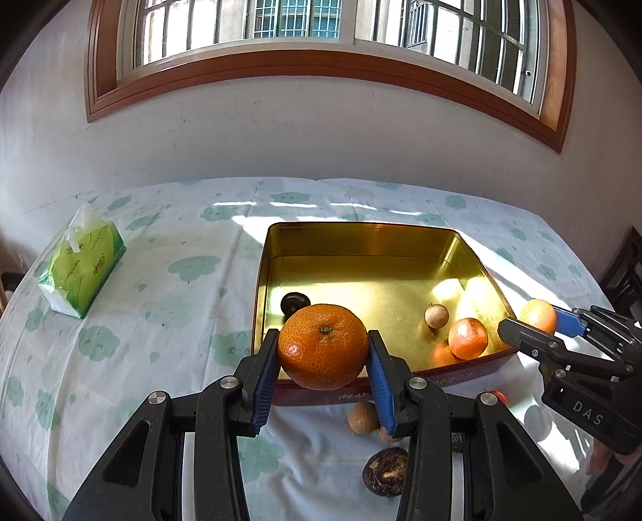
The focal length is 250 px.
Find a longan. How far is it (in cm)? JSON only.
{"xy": [437, 316], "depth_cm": 21.8}
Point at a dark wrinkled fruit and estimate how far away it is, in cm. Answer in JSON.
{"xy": [384, 472], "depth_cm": 11.6}
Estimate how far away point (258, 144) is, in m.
0.529
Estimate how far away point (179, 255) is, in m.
0.285
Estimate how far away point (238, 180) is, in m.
0.447
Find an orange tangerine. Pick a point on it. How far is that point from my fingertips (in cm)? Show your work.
Where the fingertips would meet: pixel (322, 335), depth ≈ 13.1 cm
Orange tangerine: pixel (323, 346), depth ≈ 9.5 cm
Ahead = object depth − fingertip depth = 9.5 − 13.1 = -3.6 cm
Right of the fingertips ≈ 0.1 cm
Down from the fingertips ≈ -0.5 cm
Straight-line distance = √(ahead² + right² + down²) = √((-3.6)² + 0.1² + (-0.5)²) = 3.6 cm
